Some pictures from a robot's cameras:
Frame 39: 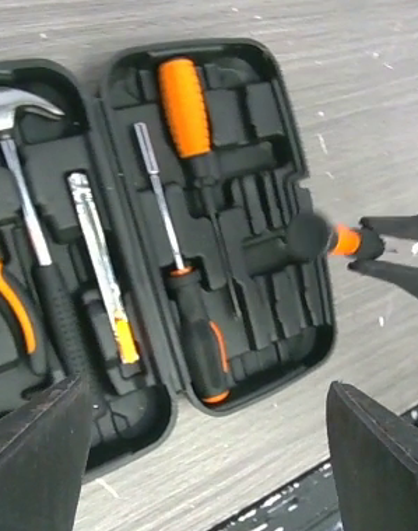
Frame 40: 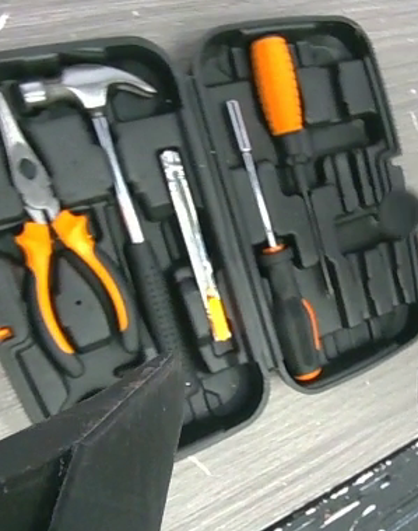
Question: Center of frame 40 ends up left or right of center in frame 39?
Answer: Left.

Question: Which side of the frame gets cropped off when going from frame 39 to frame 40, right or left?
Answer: Right.

